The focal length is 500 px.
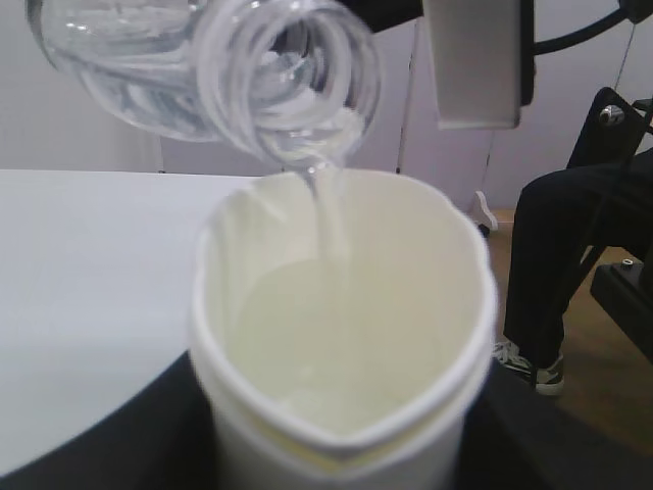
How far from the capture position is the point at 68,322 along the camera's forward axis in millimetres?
309

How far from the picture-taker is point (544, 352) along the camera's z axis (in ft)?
3.930

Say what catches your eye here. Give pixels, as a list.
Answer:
- water [329,219]

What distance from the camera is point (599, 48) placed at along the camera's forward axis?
1.791 meters

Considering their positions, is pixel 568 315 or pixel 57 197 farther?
pixel 568 315

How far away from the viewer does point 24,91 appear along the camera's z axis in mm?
833

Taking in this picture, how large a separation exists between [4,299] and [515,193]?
1.989m

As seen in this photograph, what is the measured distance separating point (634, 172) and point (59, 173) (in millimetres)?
912

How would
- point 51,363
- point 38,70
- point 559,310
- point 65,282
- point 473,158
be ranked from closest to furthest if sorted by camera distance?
point 51,363
point 65,282
point 38,70
point 559,310
point 473,158

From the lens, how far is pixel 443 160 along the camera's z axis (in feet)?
6.275

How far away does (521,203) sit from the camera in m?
1.048

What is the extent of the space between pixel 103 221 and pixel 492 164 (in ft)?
5.838

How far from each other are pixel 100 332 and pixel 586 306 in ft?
5.211

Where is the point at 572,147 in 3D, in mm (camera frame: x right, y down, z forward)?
(956, -314, 1964)

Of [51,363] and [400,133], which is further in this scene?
[400,133]

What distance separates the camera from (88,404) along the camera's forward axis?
0.834ft

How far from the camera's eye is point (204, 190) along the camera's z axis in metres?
0.486

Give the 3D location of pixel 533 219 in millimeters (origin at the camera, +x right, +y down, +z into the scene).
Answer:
(418, -17, 1021)
